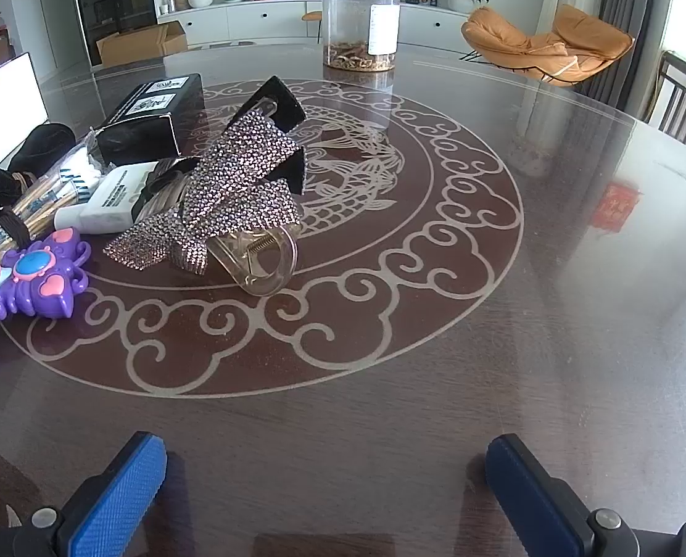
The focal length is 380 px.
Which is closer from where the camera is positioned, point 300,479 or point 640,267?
point 300,479

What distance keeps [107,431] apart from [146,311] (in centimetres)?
5.5

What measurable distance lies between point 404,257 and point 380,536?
0.118 meters

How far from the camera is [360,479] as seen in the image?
0.106 meters

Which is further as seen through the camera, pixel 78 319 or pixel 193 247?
pixel 78 319

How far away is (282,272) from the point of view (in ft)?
0.495

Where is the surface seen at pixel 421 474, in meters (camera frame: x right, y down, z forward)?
(0.026, 0.061, 0.108)

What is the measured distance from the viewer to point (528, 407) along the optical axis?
124mm

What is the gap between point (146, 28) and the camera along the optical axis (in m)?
2.087

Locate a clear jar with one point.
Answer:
[361,21]

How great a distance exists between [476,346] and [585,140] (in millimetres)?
311

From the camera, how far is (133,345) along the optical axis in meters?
0.135

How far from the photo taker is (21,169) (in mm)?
182

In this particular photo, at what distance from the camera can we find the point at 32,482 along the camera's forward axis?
3.56 inches

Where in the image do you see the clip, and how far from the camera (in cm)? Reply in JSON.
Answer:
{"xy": [231, 206], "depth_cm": 11.7}

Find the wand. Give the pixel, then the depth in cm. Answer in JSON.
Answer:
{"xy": [21, 280], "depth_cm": 13.0}

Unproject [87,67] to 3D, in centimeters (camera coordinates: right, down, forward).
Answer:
(-232.8, -210.8, 260.9)

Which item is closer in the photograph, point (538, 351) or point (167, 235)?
point (167, 235)

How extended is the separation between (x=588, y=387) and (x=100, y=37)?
3781mm

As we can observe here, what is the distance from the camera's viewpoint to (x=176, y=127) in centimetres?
22.7
